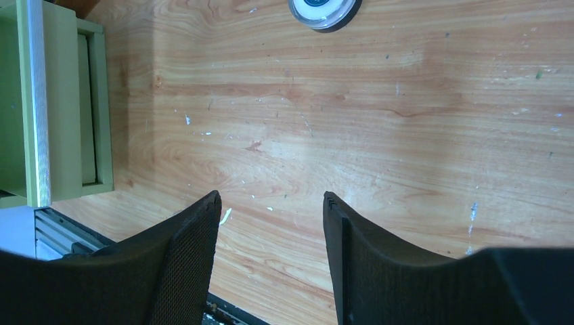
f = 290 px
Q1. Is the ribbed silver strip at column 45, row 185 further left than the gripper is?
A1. Yes

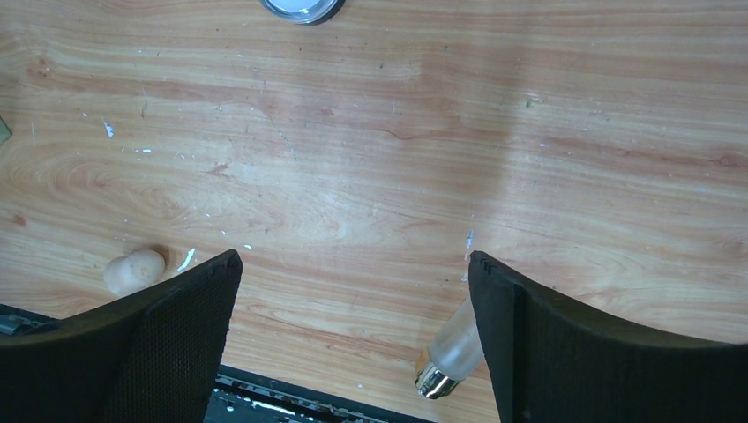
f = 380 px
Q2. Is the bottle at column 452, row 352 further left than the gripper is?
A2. No

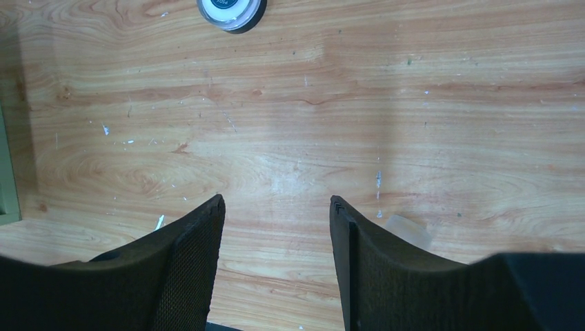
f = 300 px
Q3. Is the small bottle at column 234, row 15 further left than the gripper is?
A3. Yes

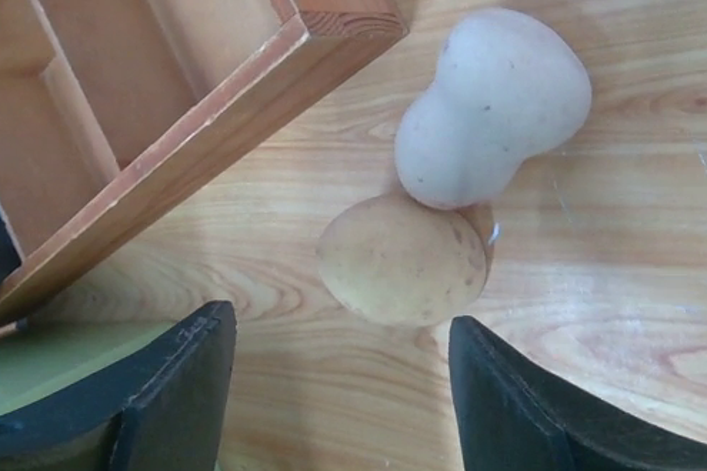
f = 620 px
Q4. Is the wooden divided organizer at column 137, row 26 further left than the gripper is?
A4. Yes

